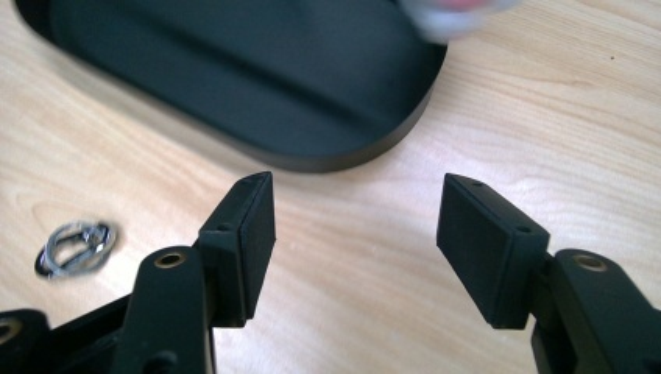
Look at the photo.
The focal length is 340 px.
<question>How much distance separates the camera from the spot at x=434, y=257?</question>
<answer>The distance from the camera to the spot at x=434, y=257 is 18.2cm.</answer>
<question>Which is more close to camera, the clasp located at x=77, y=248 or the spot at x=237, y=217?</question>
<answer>Comparing the clasp located at x=77, y=248 with the spot at x=237, y=217, the nearer to the camera is the spot at x=237, y=217.</answer>
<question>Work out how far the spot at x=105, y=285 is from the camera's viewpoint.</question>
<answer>The camera is separated from the spot at x=105, y=285 by 19.4cm.</answer>
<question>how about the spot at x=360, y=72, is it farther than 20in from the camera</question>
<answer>No.</answer>
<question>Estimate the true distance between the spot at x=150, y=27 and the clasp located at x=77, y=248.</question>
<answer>The clasp located at x=77, y=248 lies at a distance from the spot at x=150, y=27 of about 15.6cm.</answer>
